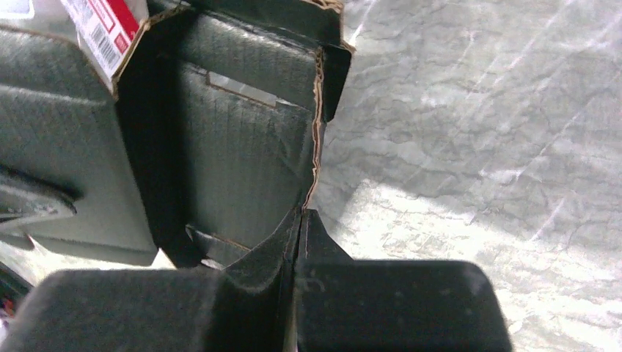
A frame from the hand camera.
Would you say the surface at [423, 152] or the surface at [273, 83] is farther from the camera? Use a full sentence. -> Out of the surface at [423, 152] and the surface at [273, 83], the one further from the camera is the surface at [423, 152].
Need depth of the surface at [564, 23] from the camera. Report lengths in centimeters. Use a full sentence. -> Relative to the camera, the surface at [564, 23] sits at a depth of 12.0 cm.
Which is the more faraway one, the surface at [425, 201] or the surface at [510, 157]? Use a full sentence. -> Given the surface at [425, 201] and the surface at [510, 157], the farther one from the lens is the surface at [425, 201].
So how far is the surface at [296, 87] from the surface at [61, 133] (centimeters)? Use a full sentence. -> The Euclidean distance from the surface at [296, 87] to the surface at [61, 133] measures 9.6 cm.
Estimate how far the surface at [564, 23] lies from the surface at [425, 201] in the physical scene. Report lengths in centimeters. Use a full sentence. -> From the surface at [425, 201] to the surface at [564, 23] it is 9.3 cm.
